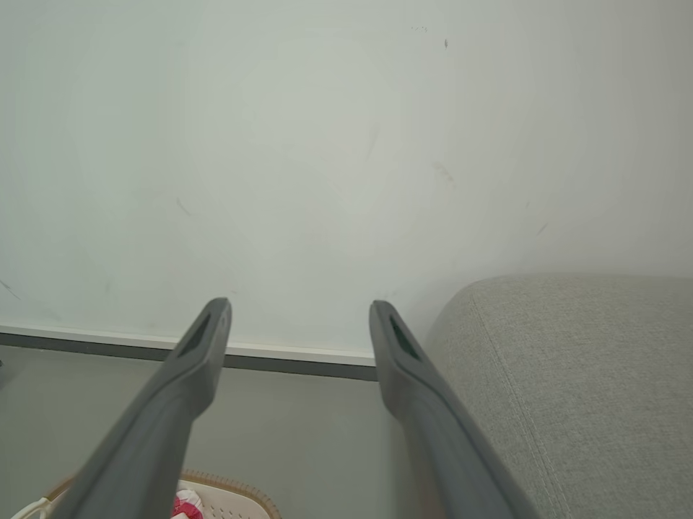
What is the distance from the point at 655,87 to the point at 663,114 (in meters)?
0.038

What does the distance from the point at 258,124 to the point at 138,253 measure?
341 millimetres

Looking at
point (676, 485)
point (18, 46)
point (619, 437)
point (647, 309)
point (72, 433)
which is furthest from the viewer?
point (72, 433)

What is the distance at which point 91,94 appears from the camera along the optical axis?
20.06 inches

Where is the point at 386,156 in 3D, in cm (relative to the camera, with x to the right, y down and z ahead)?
(5.6, -15.2, 53.9)

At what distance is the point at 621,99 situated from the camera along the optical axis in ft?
1.622

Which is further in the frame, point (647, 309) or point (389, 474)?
point (389, 474)

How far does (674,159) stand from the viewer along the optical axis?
1.719 ft

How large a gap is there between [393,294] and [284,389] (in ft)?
0.988

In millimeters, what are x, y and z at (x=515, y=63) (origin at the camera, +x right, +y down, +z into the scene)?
(213, -248, 483)

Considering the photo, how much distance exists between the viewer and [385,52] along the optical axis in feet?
1.579

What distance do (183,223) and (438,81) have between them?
455mm

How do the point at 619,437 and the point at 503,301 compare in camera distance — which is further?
the point at 503,301

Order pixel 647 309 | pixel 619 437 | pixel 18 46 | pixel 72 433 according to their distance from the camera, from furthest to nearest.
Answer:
pixel 72 433 > pixel 18 46 > pixel 647 309 > pixel 619 437

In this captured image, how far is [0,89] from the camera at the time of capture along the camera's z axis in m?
0.505

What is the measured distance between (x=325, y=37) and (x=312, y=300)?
0.411 meters

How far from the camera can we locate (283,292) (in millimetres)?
653

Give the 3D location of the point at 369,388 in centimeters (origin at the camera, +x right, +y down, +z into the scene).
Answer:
(4.7, 26.6, 71.6)

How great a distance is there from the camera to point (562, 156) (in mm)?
530

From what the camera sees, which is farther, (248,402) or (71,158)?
(248,402)

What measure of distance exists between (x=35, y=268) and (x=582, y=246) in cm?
102.3

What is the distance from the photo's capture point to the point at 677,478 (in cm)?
21.4

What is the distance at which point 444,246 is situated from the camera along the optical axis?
23.56 inches
